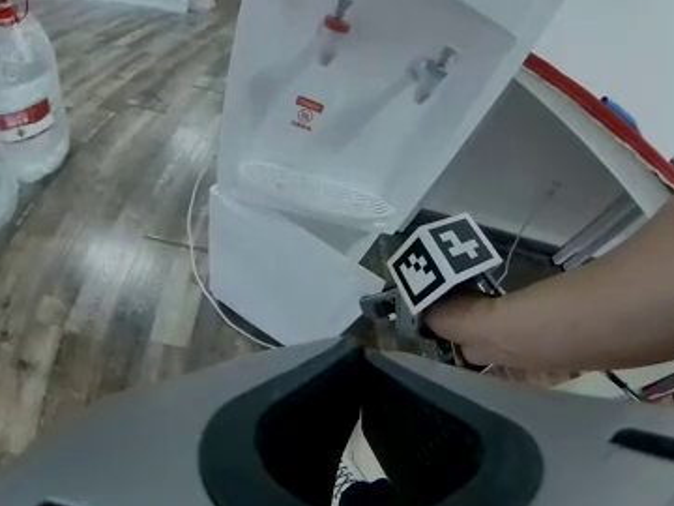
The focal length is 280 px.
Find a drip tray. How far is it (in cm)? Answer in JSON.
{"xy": [293, 190], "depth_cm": 37.9}
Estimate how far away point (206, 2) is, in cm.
200.6
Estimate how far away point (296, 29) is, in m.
0.24
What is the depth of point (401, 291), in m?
0.28
